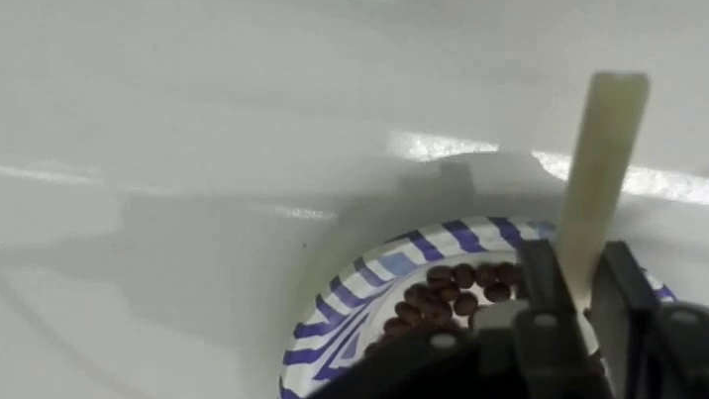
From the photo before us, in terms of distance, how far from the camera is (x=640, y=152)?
0.792 ft

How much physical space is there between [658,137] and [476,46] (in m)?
0.07

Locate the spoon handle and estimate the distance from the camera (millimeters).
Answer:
[605,153], 143 millimeters

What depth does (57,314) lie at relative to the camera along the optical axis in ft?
0.97

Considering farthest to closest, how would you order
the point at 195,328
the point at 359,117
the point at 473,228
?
the point at 195,328
the point at 359,117
the point at 473,228

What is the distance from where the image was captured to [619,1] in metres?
0.22

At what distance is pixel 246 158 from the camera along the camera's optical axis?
0.26 metres

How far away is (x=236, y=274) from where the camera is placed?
0.28 meters

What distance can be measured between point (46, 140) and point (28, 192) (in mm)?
22

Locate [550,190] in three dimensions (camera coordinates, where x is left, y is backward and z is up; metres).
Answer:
(-0.069, -0.251, 0.003)

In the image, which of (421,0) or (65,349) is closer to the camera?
(421,0)

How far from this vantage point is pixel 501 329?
13.4 centimetres

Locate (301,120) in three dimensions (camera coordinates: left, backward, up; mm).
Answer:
(18, -252, 27)

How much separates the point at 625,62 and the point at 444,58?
60mm

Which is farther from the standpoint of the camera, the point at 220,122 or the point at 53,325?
the point at 53,325

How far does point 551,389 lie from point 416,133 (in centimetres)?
15.9

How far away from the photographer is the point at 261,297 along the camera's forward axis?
0.926 ft

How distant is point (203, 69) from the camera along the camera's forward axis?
25.0 centimetres
